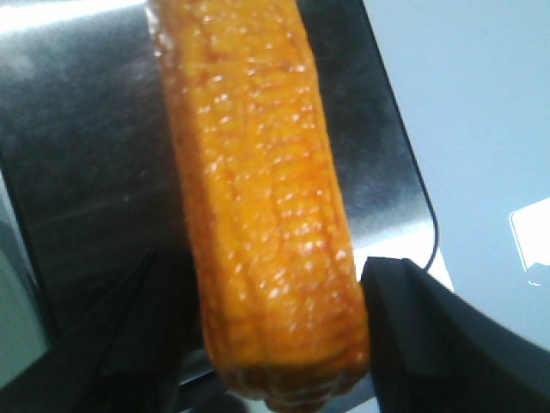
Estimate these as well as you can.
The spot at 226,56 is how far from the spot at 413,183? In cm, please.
roughly 9 cm
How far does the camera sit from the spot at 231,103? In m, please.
roughly 0.10 m
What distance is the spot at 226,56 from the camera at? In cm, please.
roughly 10 cm
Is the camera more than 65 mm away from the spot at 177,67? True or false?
true
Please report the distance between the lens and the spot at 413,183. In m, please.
roughly 0.16 m
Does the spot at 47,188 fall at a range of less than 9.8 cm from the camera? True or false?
false
